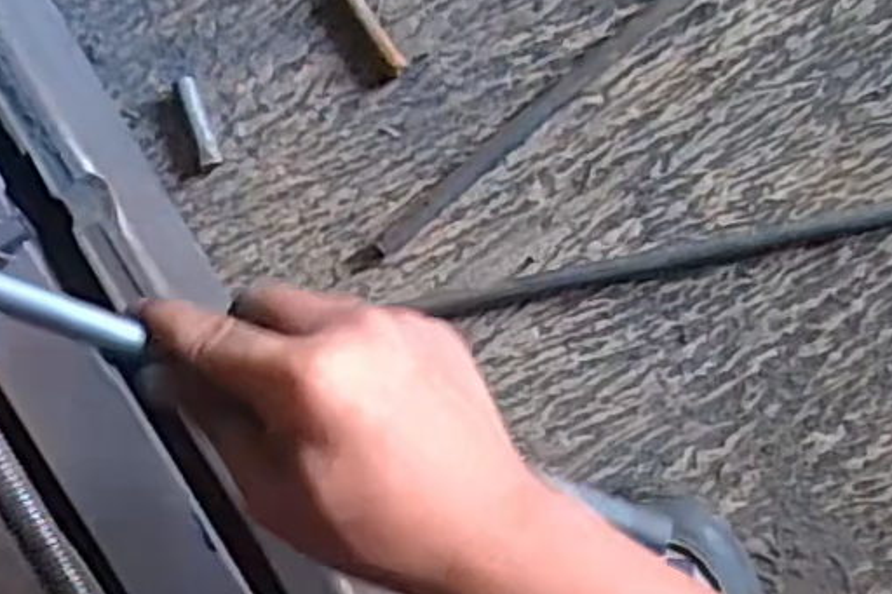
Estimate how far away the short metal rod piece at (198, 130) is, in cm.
52.0
